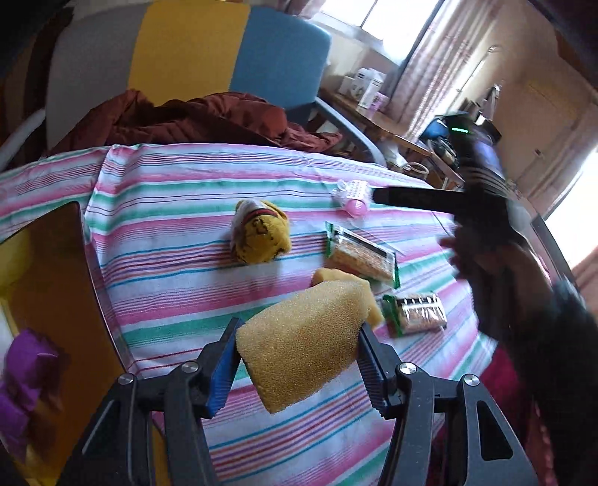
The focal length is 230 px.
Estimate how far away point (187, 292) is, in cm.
18.5
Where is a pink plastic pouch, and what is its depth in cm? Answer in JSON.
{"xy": [353, 196], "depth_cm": 33.2}
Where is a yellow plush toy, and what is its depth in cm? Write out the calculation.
Pixel: (259, 236)
Edge pixels: (260, 201), (260, 263)
Span in pixels = 263 - 201 = 62 px
True span ~ 5.8 cm
Distance from the camera = focal length * true span / span in pixels = 230 * 5.8 / 62 = 21.5 cm
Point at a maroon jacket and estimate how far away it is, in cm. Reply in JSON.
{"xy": [194, 120], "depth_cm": 36.6}
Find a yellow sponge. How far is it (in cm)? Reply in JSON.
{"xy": [302, 340], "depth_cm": 9.8}
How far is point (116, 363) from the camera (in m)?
0.09
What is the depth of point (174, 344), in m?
0.15
